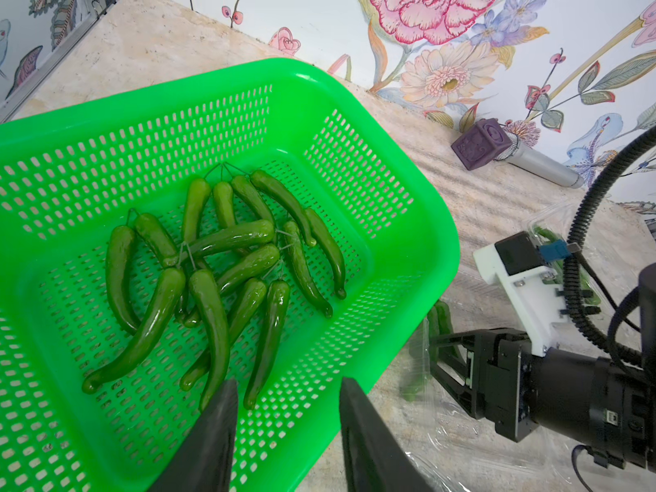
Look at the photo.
> how much further forward from fingertips to the green basket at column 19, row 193
Give it in inches. Tell me briefly.
It's 4.9 inches.
> Left/right offset of the green basket with respect to the end effector? Give it in inches. Tell me briefly.
Maybe 7.5 inches left.
